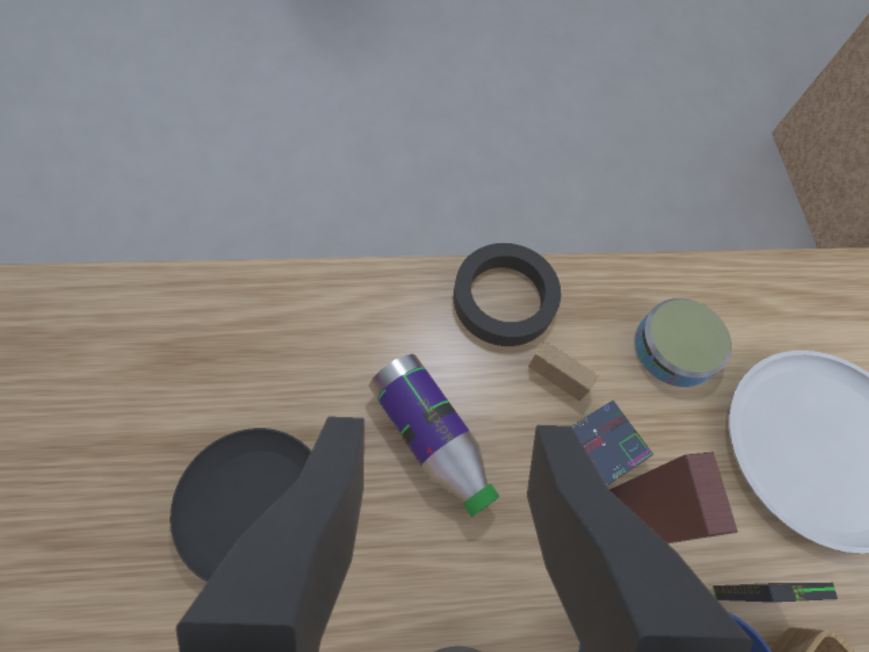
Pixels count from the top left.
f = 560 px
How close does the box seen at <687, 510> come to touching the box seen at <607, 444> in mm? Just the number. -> 4
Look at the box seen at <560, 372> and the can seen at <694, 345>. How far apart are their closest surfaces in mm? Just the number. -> 61
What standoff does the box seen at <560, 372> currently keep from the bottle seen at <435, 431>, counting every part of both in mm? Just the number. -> 93
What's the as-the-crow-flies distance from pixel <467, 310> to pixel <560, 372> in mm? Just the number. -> 107
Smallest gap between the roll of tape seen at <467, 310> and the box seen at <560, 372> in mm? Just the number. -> 14
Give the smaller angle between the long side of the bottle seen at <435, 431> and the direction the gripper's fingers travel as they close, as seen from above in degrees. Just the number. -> 54
